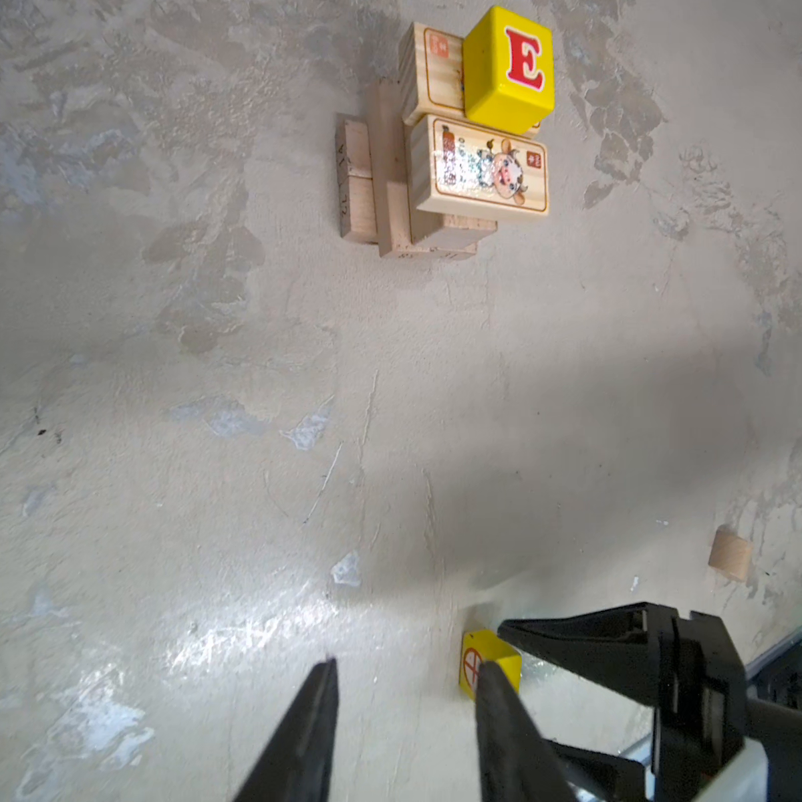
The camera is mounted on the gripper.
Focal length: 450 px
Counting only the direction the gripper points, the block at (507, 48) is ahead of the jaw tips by 5.2 inches.
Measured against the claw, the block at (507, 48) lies right.
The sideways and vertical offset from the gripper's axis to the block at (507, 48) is 1.5 inches to the right and 4.6 inches up.
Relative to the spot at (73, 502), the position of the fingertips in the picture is lower.
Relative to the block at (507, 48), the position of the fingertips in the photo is lower.
